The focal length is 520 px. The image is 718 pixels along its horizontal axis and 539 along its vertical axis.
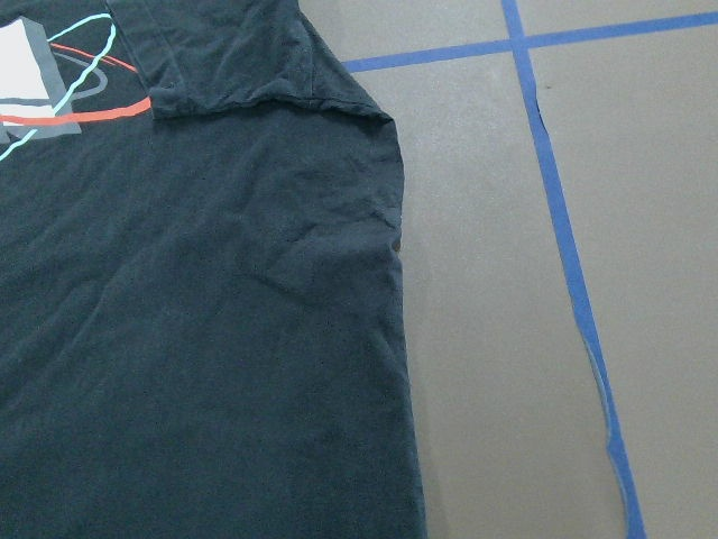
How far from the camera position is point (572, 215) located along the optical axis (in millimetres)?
300

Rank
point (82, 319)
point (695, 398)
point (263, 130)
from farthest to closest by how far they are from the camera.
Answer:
1. point (263, 130)
2. point (82, 319)
3. point (695, 398)

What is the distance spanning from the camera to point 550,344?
0.276 meters

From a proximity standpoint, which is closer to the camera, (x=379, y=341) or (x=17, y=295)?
(x=379, y=341)

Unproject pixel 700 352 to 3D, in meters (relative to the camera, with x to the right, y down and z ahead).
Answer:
(0.176, 0.044, 0.268)

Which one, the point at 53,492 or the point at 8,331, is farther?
the point at 8,331

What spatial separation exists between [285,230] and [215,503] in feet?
0.497

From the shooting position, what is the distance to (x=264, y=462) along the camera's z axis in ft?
0.875

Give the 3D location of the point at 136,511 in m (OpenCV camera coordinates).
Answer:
(-0.114, 0.124, 0.263)

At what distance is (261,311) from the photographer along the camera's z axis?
0.965ft

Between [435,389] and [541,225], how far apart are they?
4.44 inches

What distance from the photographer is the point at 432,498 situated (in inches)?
10.06

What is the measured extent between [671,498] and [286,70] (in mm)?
323

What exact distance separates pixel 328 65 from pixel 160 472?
26.3 centimetres

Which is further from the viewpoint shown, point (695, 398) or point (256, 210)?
point (256, 210)

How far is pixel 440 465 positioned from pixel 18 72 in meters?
0.391

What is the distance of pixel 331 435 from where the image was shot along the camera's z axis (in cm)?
26.8

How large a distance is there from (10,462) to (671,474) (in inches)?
13.35

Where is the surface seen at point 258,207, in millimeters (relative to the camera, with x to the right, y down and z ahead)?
(-62, -37, 317)

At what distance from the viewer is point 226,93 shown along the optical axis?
34.0 centimetres

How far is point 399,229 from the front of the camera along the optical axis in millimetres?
301

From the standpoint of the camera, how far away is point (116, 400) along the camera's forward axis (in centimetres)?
28.4

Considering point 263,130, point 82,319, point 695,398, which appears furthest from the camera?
point 263,130
